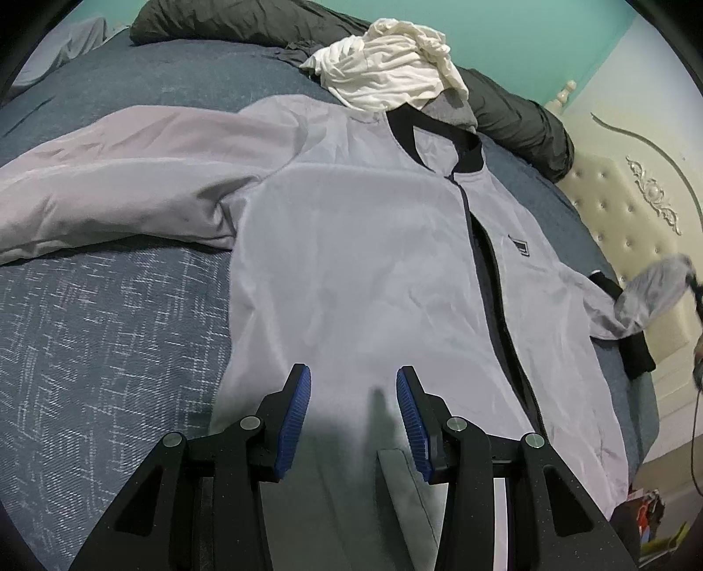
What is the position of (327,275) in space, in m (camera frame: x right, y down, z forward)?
(-0.017, -0.012, 0.166)

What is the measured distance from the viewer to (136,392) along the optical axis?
3.65 inches

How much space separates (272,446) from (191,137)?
0.640ft

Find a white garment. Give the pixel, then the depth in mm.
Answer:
[391, 70], 335 mm

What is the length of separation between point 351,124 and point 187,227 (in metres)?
0.26

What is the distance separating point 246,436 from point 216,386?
0.07 meters

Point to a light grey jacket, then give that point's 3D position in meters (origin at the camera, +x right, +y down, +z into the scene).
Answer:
(351, 264), at (-0.002, -0.021, 0.180)

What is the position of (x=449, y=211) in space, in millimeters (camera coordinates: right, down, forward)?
(103, -90, 268)

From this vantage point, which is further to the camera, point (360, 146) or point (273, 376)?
point (360, 146)

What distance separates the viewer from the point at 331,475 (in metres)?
0.11

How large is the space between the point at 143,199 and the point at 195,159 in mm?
47

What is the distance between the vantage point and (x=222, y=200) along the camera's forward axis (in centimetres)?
13.7

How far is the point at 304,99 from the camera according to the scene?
9.47 inches

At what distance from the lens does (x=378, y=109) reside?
1.160ft

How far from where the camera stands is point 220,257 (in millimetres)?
149

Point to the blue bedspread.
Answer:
(109,330)

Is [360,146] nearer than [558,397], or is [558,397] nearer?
[558,397]

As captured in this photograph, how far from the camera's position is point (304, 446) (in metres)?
0.12

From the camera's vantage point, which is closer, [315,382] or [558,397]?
[315,382]

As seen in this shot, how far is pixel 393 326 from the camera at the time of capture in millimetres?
175
